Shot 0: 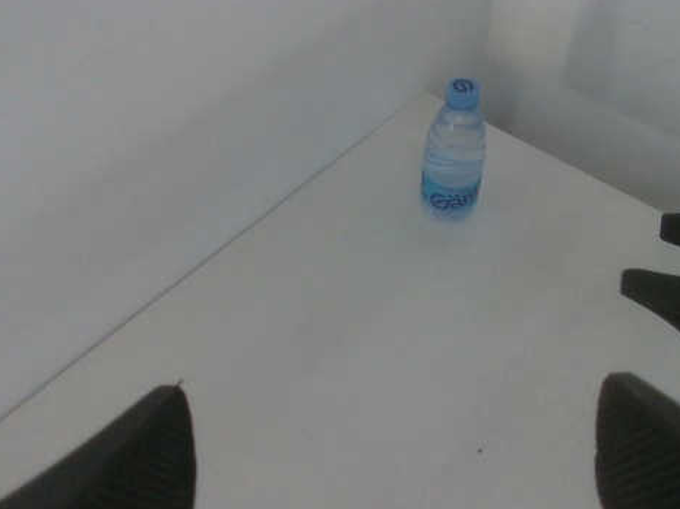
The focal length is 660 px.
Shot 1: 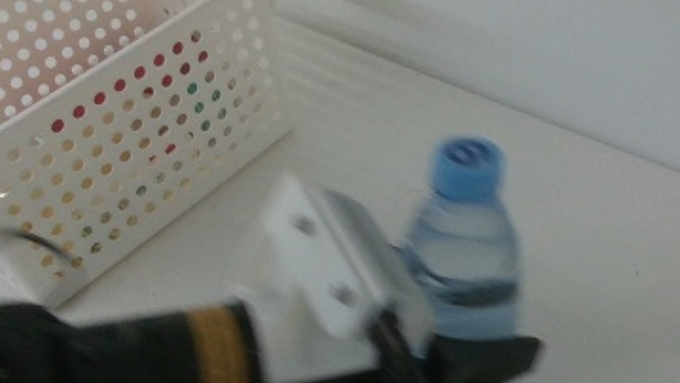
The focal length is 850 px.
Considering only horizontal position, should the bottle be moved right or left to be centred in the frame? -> left
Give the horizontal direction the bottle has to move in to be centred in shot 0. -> left
